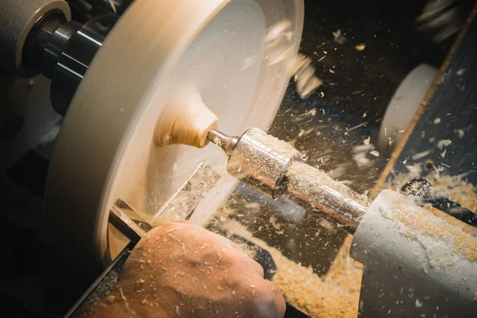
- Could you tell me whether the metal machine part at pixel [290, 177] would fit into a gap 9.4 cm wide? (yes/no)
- yes
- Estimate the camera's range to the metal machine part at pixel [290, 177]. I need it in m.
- around 0.521 m
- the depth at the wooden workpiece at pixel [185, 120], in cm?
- around 51.6 cm
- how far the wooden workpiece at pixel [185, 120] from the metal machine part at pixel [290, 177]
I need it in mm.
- around 96 mm
